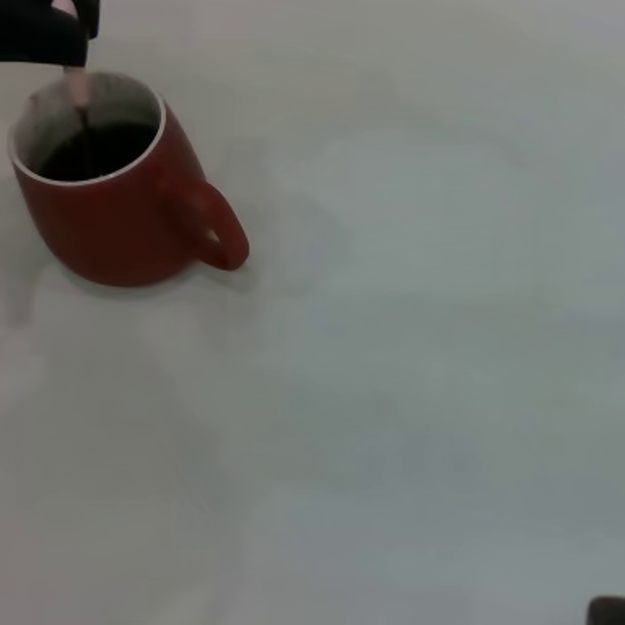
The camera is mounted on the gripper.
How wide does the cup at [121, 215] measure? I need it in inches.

3.8 inches

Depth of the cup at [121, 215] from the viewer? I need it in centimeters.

52.7 centimeters

